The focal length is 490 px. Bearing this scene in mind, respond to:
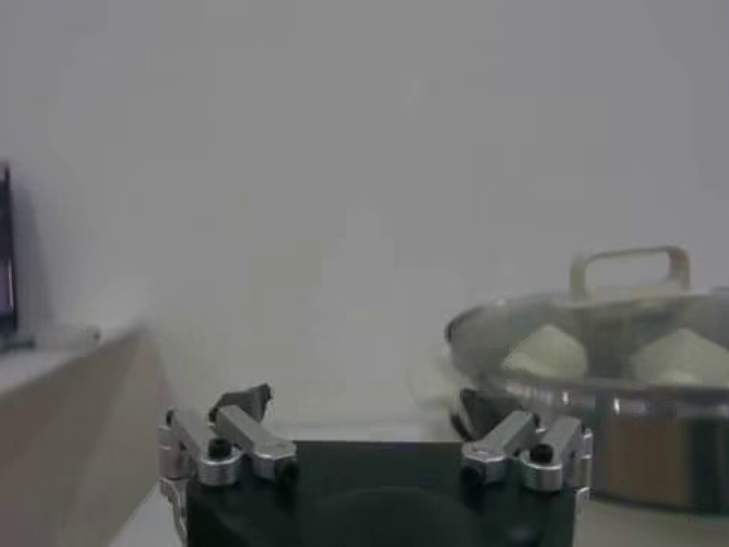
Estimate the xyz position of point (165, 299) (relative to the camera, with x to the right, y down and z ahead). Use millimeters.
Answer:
(-319, 41, 769)

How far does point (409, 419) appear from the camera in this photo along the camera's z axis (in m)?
0.751

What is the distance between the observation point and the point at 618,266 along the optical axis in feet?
2.276

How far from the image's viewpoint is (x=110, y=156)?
2.469 ft

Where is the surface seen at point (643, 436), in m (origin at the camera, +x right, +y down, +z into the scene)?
(0.161, 0.094, 0.284)

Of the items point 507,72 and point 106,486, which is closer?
point 507,72

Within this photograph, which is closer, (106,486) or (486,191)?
(486,191)

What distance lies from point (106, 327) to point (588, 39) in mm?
801

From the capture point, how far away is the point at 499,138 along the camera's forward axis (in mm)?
699

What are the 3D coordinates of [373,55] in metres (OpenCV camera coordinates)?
(0.012, -0.314, 0.705)

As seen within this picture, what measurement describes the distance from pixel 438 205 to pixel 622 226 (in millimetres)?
255

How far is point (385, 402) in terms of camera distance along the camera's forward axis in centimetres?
75.5

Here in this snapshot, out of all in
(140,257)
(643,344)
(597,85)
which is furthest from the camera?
(140,257)

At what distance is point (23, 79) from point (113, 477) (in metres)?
0.666

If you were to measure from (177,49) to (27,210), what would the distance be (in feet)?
1.175

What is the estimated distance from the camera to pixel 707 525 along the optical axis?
0.280m

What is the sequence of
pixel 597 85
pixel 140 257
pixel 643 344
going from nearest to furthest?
pixel 643 344 < pixel 597 85 < pixel 140 257

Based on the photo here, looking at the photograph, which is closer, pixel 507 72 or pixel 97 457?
pixel 507 72

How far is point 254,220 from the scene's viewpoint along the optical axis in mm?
744

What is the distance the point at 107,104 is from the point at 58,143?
10.4cm

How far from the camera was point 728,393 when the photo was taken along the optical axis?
0.269 m

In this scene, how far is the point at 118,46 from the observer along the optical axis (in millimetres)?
734

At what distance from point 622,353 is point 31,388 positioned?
2.892 ft
